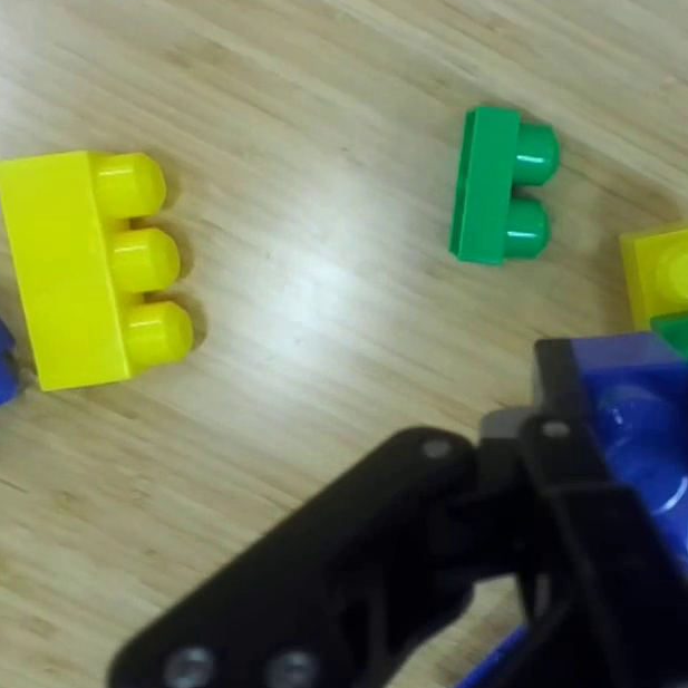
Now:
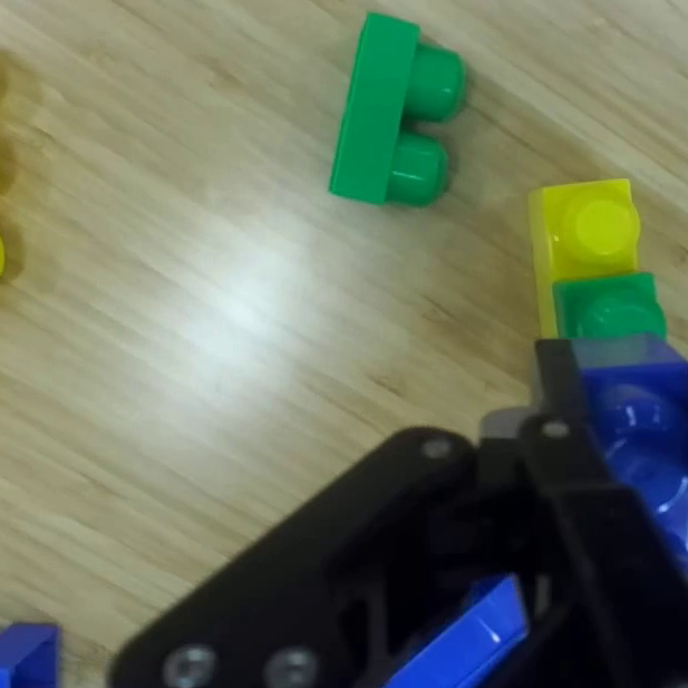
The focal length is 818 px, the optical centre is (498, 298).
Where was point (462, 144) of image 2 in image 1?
[558, 198]
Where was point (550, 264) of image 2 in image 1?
[645, 302]
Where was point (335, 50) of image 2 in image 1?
[443, 129]
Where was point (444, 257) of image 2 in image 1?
[550, 295]
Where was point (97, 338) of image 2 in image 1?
[270, 387]
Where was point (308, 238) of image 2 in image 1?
[434, 289]
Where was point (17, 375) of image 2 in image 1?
[209, 422]
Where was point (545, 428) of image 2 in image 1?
on the gripper
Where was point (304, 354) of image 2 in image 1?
[439, 386]
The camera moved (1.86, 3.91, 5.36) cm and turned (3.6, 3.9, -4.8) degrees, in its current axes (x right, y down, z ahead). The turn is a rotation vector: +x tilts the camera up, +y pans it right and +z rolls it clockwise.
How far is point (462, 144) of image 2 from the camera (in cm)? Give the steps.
In image 1: (558, 198)
Lens distortion: small
With the camera's turn undone = (558, 198) rotated by (-3.6, -3.9, 4.8) degrees = (508, 253)
Parallax in y = 253 - 144 = 109 px
Pixels from centre = 253 - 298 = -45 px
Depth = (focal length * move down - pixels from centre * move ahead) / parallax = (818 * 3.91 - (-45) * 5.36) / 109 = (3198.38 - (-241.2)) / 109 = 3439.58 / 109 = 31.6 cm
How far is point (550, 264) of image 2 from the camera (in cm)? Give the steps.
In image 1: (645, 302)
Lens distortion: small
With the camera's turn undone = (645, 302) rotated by (-3.6, -3.9, 4.8) degrees = (586, 363)
Parallax in y = 363 - 264 = 99 px
Pixels from centre = 363 - 298 = 65 px
Depth = (focal length * move down - pixels from centre * move ahead) / parallax = (818 * 3.91 - 65 * 5.36) / 99 = (3198.38 - 348.4) / 99 = 2849.98 / 99 = 28.8 cm
